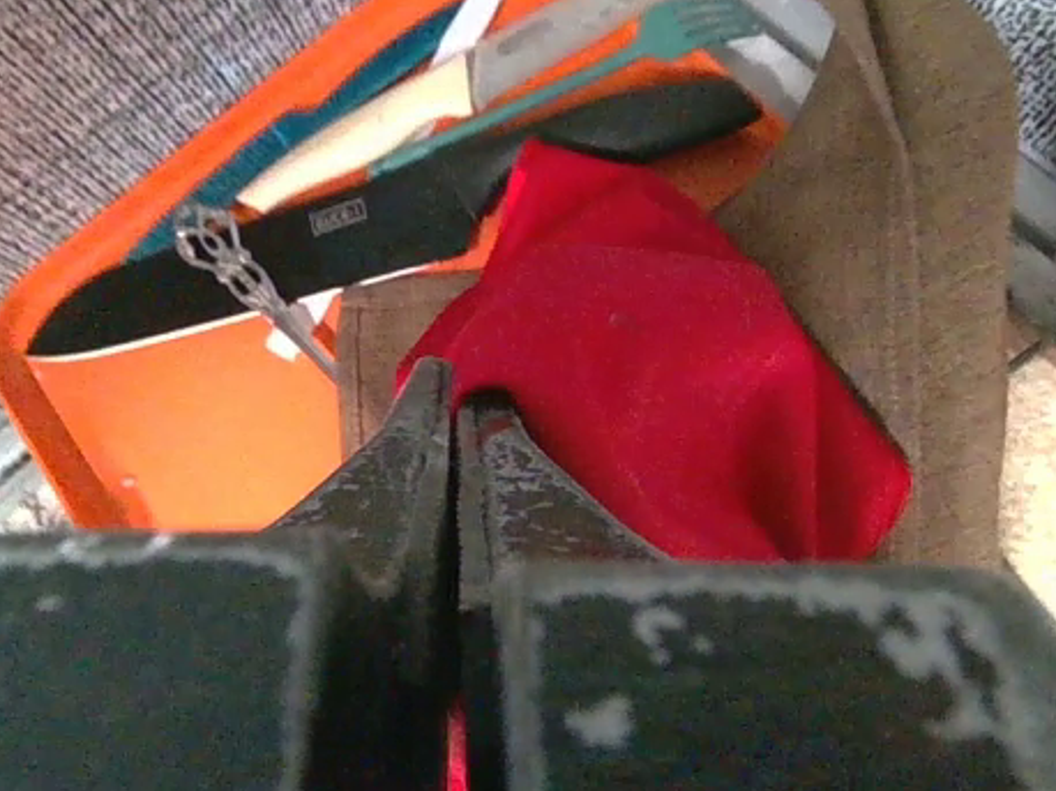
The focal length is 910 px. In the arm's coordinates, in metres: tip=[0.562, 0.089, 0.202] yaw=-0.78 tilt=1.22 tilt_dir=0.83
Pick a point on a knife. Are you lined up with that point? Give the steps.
Knife: pixel (335, 222)
Going straight down, the gripper lands at: (516, 492)
Gap right in the picture ~ -0.072 m
Gap up in the picture ~ 0.109 m
Picture right, in the arm's axes = (cos(yaw), sin(yaw)) = (cos(-0.78), sin(-0.78)) = (0.711, -0.703)
Picture up, in the arm's axes = (-sin(yaw), cos(yaw)) = (0.703, 0.711)
Move = gap right * picture right + gap up * picture up = -0.072 * (0.711, -0.703) + 0.109 * (0.703, 0.711) = (0.025, 0.128) m
Goal = tip + move = (0.562, 0.089) + (0.025, 0.128) = (0.587, 0.217) m
Length of the move = sqrt(0.025**2 + 0.128**2) = 0.130 m
Lined up (within 0.02 m)? 0.130 >= 0.02, so no
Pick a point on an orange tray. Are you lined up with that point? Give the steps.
Orange tray: pixel (197, 411)
Going straight down, the gripper lands at: (516, 492)
Gap right in the picture ~ -0.127 m
Gap up in the picture ~ 0.035 m
Picture right, in the arm's axes = (cos(yaw), sin(yaw)) = (cos(-0.78), sin(-0.78)) = (0.711, -0.703)
Picture up, in the arm's axes = (-sin(yaw), cos(yaw)) = (0.703, 0.711)
Move = gap right * picture right + gap up * picture up = -0.127 * (0.711, -0.703) + 0.035 * (0.703, 0.711) = (-0.066, 0.114) m
Goal = tip + move = (0.562, 0.089) + (-0.066, 0.114) = (0.496, 0.203) m
Length of the move = sqrt((-0.066)**2 + 0.114**2) = 0.132 m
Lined up (within 0.02 m)? 0.132 >= 0.02, so no
